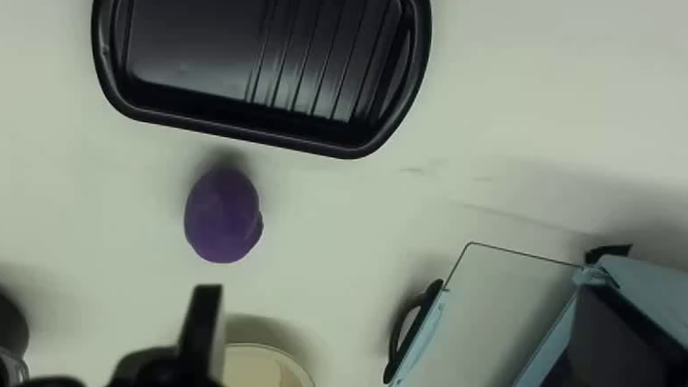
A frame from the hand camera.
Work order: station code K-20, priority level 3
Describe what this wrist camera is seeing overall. The camera looks at a pale surface with several objects spread across it, including a dark ridged tray, a rounded purple item and a light blue object with a clear panel and a black handle. Part of a round cream-coloured item shows at the bottom edge. Dark, blurry gripper parts intrude along the bottom.
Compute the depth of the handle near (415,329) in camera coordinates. That's 63.6 centimetres.
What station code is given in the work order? The station code is K-20.
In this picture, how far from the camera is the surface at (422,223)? The camera is 63.2 centimetres from the surface at (422,223).
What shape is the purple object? It is a rounded, roughly egg-like shape.
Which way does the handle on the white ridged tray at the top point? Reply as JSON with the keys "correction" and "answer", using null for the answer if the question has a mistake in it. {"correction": "The ridged tray at the top is black, not white, and no handle can be seen sticking out from it.", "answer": null}
